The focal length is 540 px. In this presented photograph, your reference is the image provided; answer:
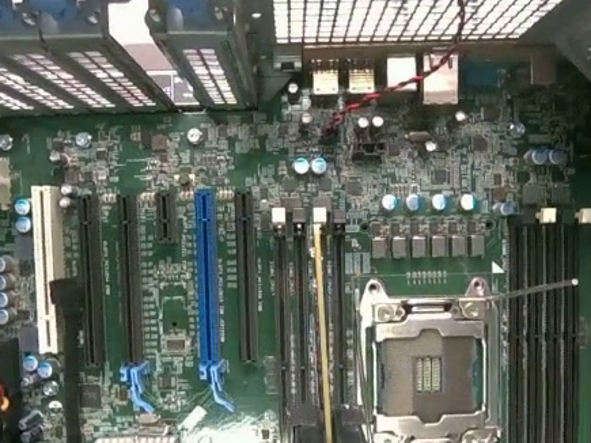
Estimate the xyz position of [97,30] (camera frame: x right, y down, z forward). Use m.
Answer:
(-0.065, -0.062, 0.178)

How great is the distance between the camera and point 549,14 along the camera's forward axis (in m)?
0.218

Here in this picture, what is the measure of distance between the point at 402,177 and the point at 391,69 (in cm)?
5.7

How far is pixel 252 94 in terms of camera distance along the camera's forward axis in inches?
10.43

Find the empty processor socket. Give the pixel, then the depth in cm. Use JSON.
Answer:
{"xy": [430, 370], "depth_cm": 28.2}

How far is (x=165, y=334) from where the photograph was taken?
0.934 ft

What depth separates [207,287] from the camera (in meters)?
0.277

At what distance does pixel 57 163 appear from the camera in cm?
27.9

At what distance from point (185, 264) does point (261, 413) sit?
0.297 ft

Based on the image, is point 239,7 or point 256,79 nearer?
point 239,7

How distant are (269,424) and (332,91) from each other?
0.178m

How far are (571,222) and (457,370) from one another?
97mm

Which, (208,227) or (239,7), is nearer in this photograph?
(239,7)

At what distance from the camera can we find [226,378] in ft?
0.931

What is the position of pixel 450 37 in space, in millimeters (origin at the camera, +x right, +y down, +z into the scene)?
(70, -83, 247)

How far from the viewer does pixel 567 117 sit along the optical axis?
0.288 metres

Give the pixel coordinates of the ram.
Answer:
(325, 375)

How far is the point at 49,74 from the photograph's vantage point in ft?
0.715
